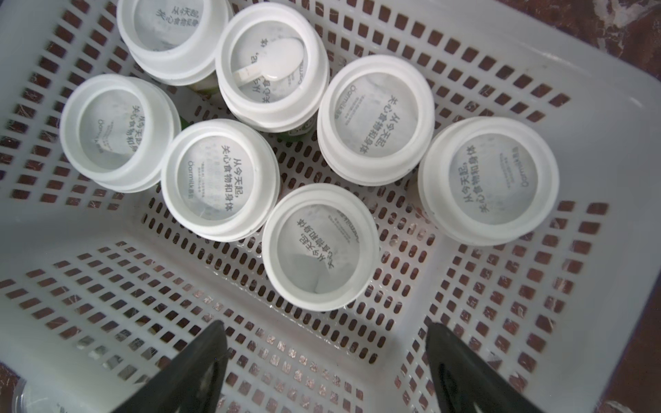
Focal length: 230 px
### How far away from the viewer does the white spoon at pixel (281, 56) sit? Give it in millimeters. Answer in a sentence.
Looking through the camera, the white spoon at pixel (281, 56) is about 145 millimeters away.

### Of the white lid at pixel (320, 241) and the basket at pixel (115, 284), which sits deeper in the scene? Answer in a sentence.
From the camera's viewpoint, the farther of the white lid at pixel (320, 241) and the basket at pixel (115, 284) is the basket.

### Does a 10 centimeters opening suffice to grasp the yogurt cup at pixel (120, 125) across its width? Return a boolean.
true

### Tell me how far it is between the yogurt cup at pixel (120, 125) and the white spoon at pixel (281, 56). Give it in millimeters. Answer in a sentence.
The vector from the yogurt cup at pixel (120, 125) to the white spoon at pixel (281, 56) has a length of 114 millimeters.

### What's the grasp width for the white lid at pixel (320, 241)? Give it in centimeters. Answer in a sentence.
The real width of the white lid at pixel (320, 241) is roughly 6.7 centimeters.

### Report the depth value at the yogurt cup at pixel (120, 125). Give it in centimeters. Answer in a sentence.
In this image, the depth of the yogurt cup at pixel (120, 125) is roughly 15.3 centimeters.

